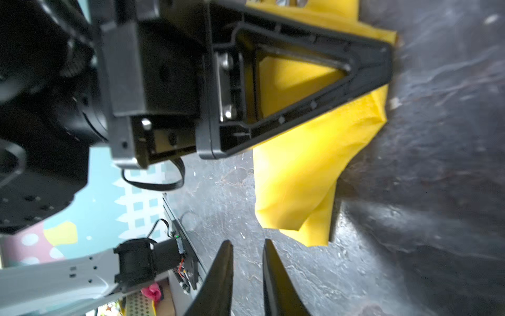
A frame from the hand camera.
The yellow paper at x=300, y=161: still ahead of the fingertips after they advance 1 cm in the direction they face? Yes
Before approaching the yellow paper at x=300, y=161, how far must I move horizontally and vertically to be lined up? To line the gripper up with the yellow paper at x=300, y=161, it should move 3.1 cm to the right and 3.8 cm up.
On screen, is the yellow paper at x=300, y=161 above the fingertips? Yes.
